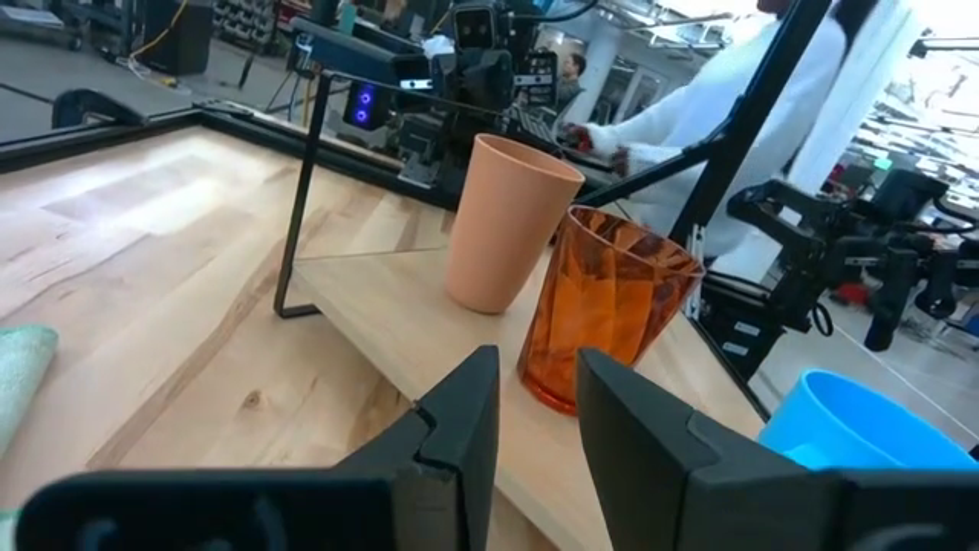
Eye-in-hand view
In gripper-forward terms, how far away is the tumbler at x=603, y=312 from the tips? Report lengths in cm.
17.9 centimetres.
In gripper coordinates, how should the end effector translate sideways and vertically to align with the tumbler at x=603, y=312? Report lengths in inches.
Right 2.2 inches / down 2.6 inches.
